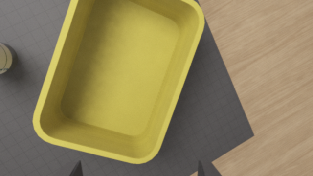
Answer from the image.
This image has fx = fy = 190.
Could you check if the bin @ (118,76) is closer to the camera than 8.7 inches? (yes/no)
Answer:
no
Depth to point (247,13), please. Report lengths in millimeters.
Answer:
I'd say 1206 millimeters.
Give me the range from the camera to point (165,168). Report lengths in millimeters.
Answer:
About 323 millimeters.
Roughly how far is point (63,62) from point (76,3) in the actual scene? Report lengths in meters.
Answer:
Around 0.066 meters.
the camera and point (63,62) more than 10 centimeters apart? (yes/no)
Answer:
yes
